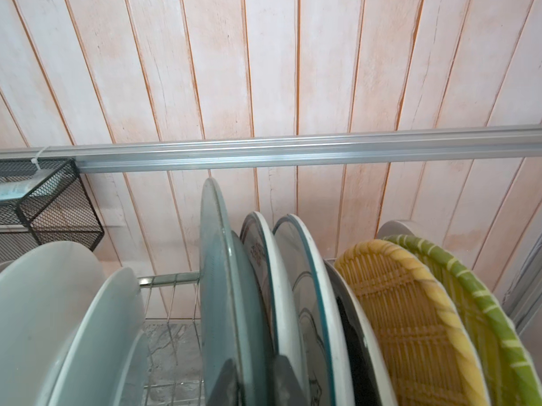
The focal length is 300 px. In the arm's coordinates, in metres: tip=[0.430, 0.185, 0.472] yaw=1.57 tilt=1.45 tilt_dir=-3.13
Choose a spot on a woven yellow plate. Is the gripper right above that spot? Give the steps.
Woven yellow plate: at (410, 310)
Spot straight below the gripper: (261, 375)
Gap right in the image ≈ 0.075 m
Gap up in the image ≈ 0.051 m
Image right, in the arm's axes = (cos(yaw), sin(yaw)) = (cos(1.57), sin(1.57)) = (0.001, 1.000)
Image up, in the arm's axes = (-sin(yaw), cos(yaw)) = (-1.000, 0.001)
Move = gap right × image right + gap up × image up = 0.075 × (0.001, 1.000) + 0.051 × (-1.000, 0.001) = (-0.051, 0.075) m
Goal = tip + move = (0.430, 0.185) + (-0.051, 0.075) = (0.379, 0.260) m
Distance to move = √((-0.051)² + 0.075²) = 0.091 m
Lined up (within 0.02 m)? 0.091 ≥ 0.02, so no
